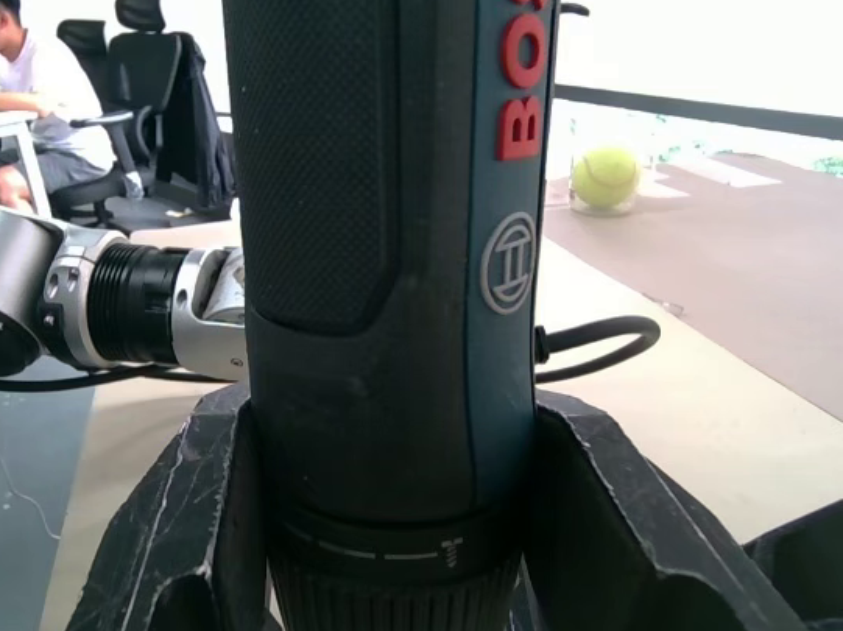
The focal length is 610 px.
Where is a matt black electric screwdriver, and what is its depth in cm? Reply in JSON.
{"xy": [391, 81], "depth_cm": 5.8}
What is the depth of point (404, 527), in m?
0.074
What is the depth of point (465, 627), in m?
0.082
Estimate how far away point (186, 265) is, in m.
0.270
